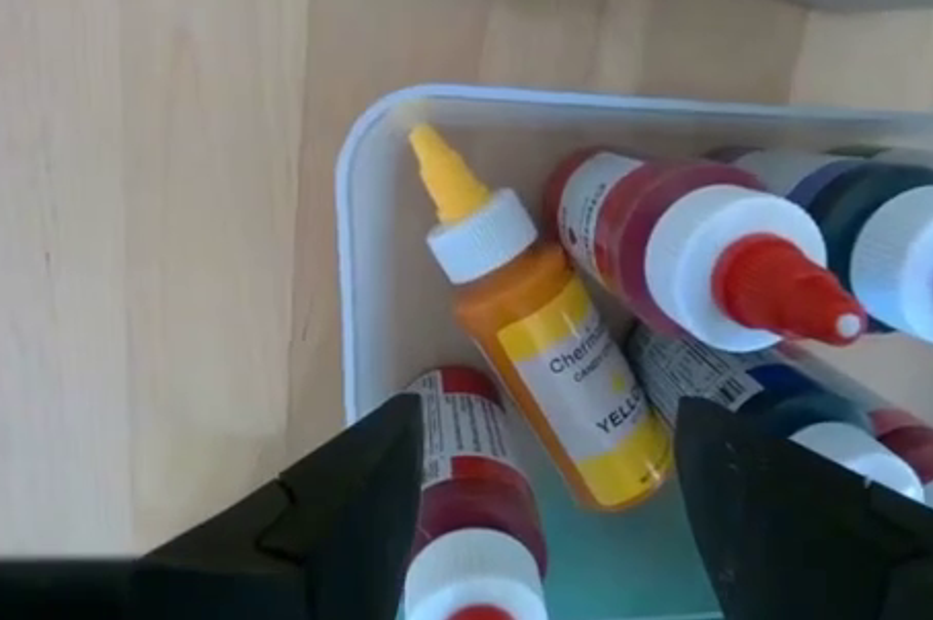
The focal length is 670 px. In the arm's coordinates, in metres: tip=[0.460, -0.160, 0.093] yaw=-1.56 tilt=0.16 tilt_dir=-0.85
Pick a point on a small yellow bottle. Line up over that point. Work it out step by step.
Small yellow bottle: pixel (531, 319)
Where the gripper would land: (504, 317)
Error right in the image ≈ 0.007 m
Error up in the image ≈ -0.001 m
Image right, in the arm's axes = (cos(yaw), sin(yaw)) = (cos(-1.56), sin(-1.56)) = (0.011, -1.000)
Image up, in the arm's axes = (-sin(yaw), cos(yaw)) = (1.000, 0.011)
Move = error right * image right + error up * image up = 0.007 * (0.011, -1.000) + (-0.001) * (1.000, 0.011) = (-0.001, -0.007) m
Target = tip + move = (0.460, -0.160) + (-0.001, -0.007) = (0.459, -0.167) m
Length of the move = sqrt((-0.001)^2 + (-0.007)^2) = 0.007 m
Lined up before moving (within 0.02 m)? 0.007 < 0.02, so yes
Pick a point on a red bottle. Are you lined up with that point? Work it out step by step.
Red bottle: pixel (477, 614)
Where the gripper would land: (504, 317)
Error right in the image ≈ -0.012 m
Error up in the image ≈ -0.040 m
Image right, in the arm's axes = (cos(yaw), sin(yaw)) = (cos(-1.56), sin(-1.56)) = (0.011, -1.000)
Image up, in the arm's axes = (-sin(yaw), cos(yaw)) = (1.000, 0.011)
Move = error right * image right + error up * image up = -0.012 * (0.011, -1.000) + (-0.040) * (1.000, 0.011) = (-0.040, 0.012) m
Target = tip + move = (0.460, -0.160) + (-0.040, 0.012) = (0.420, -0.148) m
Length of the move = sqrt((-0.040)^2 + 0.012^2) = 0.042 m
Lined up (within 0.02 m)? 0.042 >= 0.02, so no
